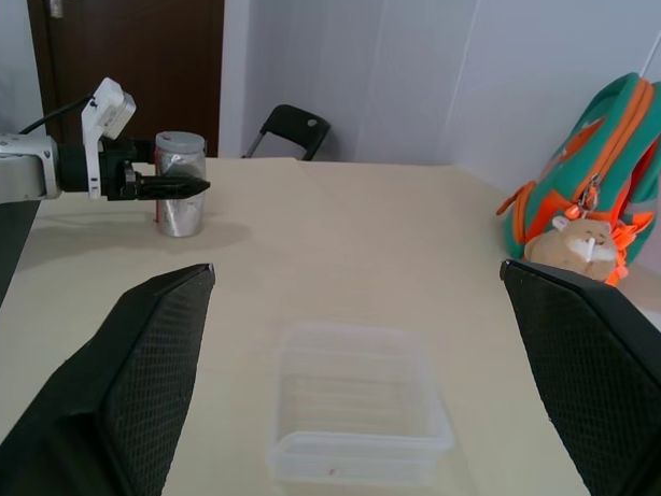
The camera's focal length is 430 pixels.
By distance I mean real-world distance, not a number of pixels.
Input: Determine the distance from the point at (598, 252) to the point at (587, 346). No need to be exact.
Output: About 0.49 meters
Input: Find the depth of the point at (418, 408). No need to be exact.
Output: About 0.31 meters
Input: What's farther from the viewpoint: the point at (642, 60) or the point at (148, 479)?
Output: The point at (642, 60)
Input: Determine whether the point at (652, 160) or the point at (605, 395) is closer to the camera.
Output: The point at (605, 395)
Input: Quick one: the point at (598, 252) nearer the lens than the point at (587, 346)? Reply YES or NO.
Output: NO
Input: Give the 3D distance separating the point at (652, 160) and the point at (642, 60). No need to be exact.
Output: About 0.20 meters
